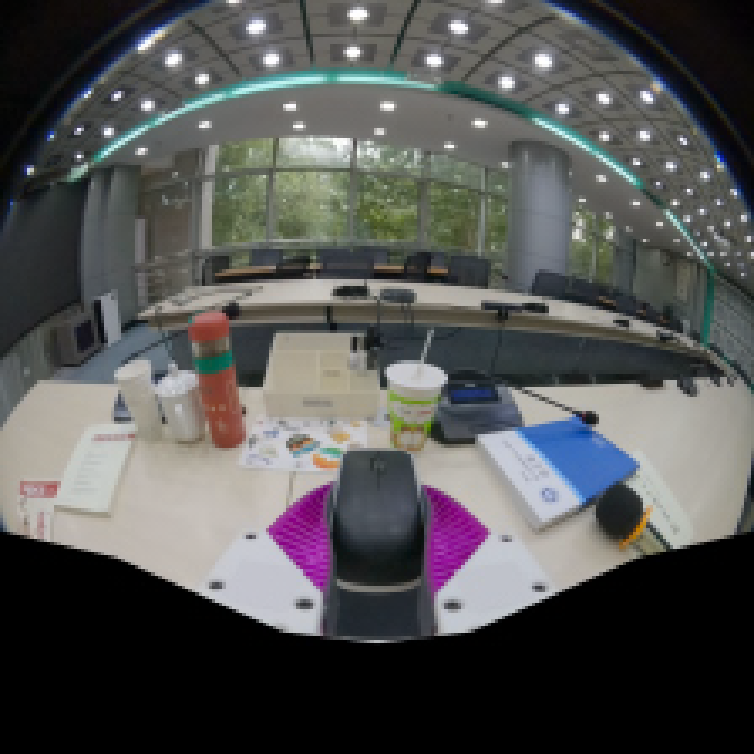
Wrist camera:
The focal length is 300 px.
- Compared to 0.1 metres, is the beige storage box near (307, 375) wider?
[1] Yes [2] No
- 1
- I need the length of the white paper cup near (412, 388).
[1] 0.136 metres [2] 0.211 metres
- 1
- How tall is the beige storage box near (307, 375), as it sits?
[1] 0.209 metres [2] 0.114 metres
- 2
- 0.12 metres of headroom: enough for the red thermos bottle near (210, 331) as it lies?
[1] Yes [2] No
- 2
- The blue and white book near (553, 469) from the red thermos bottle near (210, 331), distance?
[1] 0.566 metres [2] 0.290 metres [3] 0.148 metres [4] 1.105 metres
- 1
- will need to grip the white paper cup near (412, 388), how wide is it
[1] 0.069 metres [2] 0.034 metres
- 1
